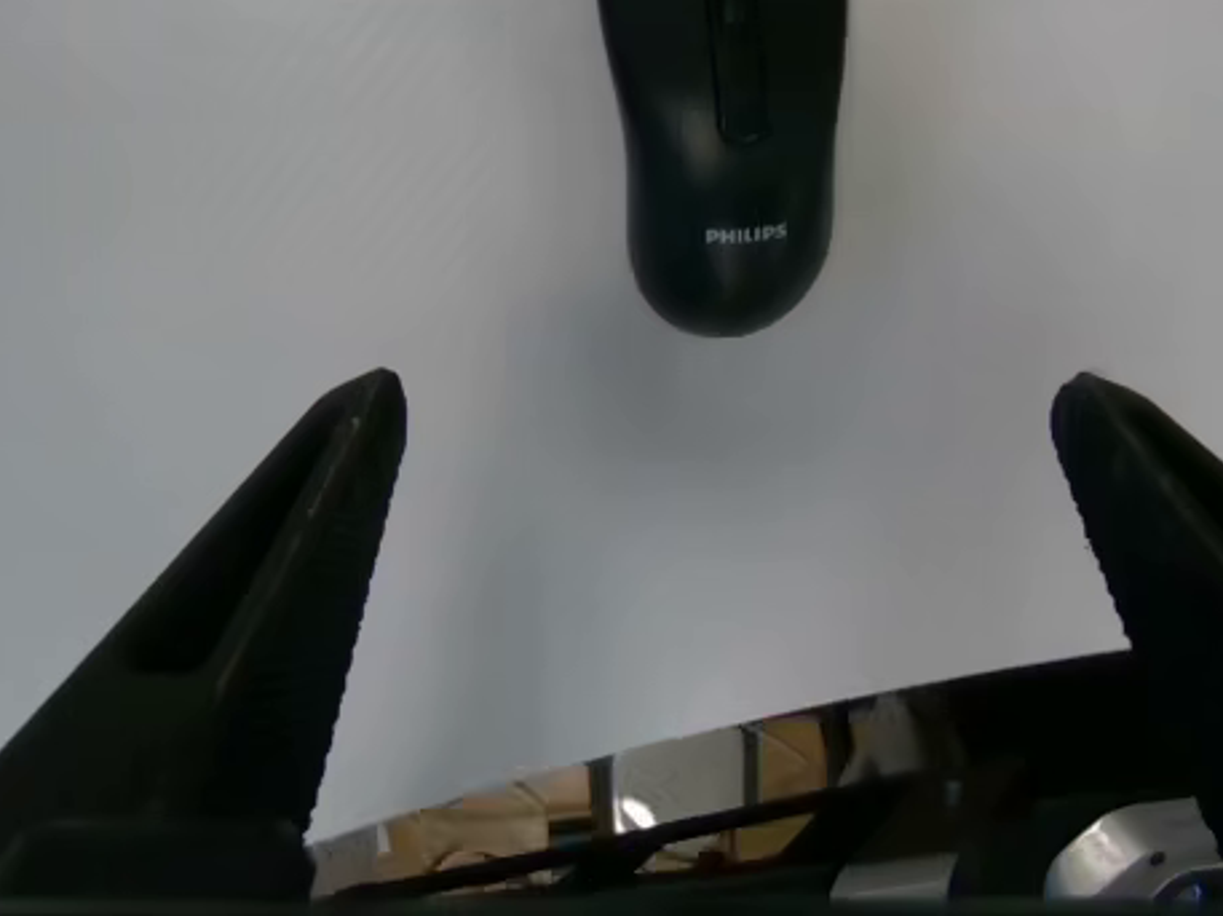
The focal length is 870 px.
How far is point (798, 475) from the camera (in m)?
0.278
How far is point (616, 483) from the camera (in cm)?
27.3
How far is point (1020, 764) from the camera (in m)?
0.372
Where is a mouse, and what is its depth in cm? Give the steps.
Pixel: (721, 20)
Opposite edges: (624, 144), (833, 144)
Span in the image = 833 - 624 = 209 px
Physical span ≈ 5.0 cm
Depth = focal length * physical span / span in the image = 870 * 5.0 / 209 = 20.8 cm
